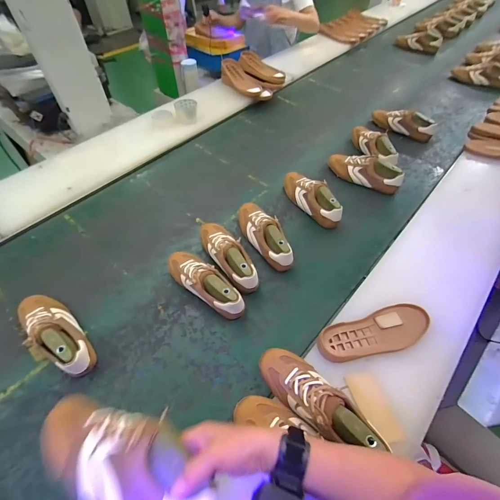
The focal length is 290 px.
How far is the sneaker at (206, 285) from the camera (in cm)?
74.2
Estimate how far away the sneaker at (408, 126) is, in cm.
121.4
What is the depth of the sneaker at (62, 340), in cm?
65.6
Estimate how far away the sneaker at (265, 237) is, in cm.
83.3
